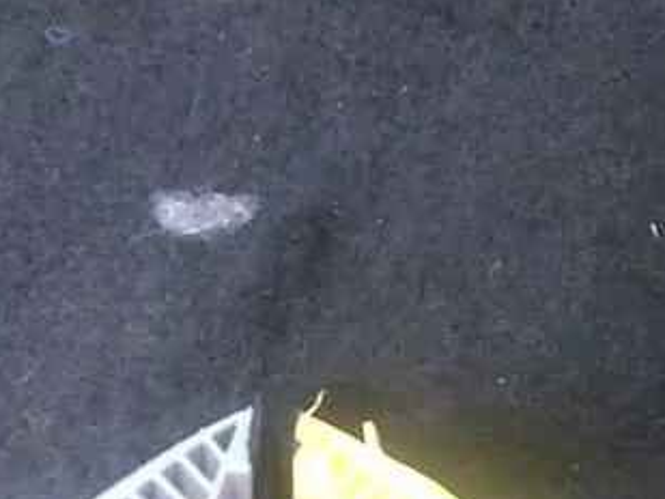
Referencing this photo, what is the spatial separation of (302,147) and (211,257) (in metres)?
0.021

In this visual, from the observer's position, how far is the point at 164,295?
0.140 m

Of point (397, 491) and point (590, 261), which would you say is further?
point (590, 261)

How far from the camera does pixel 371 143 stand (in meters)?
0.143

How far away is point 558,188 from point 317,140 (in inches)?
1.41

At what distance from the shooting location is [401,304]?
0.460 feet

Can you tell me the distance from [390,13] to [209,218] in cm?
4.0

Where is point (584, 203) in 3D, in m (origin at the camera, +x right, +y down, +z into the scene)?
(0.037, -0.007, 0.141)

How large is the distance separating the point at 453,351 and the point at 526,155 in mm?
31

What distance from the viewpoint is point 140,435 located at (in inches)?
5.45

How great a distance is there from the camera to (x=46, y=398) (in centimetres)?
13.9

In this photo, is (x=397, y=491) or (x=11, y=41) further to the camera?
(x=11, y=41)

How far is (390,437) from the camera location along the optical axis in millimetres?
138

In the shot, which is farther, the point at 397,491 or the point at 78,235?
the point at 78,235

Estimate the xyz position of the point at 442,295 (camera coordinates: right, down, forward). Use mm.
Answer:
(16, 7, 140)

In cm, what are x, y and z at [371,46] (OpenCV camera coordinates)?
(0.6, -3.0, 14.4)

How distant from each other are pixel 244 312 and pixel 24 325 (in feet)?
0.102

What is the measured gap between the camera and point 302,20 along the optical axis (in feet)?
0.475

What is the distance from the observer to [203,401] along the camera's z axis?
13.9 centimetres

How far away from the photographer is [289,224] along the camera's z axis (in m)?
0.141

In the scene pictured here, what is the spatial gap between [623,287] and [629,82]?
0.099ft
